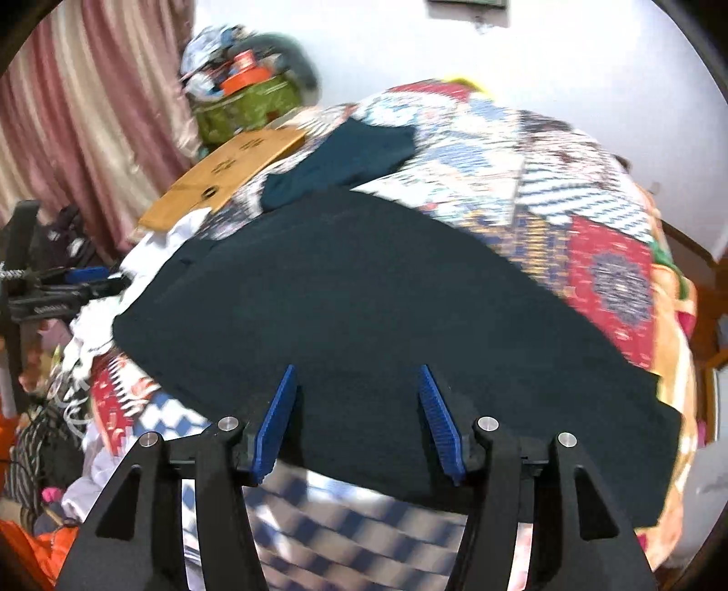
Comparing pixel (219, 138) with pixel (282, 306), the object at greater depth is pixel (219, 138).
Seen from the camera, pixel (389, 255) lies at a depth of 20 cm.
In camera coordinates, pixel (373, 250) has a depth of 21 cm.
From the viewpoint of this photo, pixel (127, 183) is 107 cm away.
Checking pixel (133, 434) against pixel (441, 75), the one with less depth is pixel (133, 434).
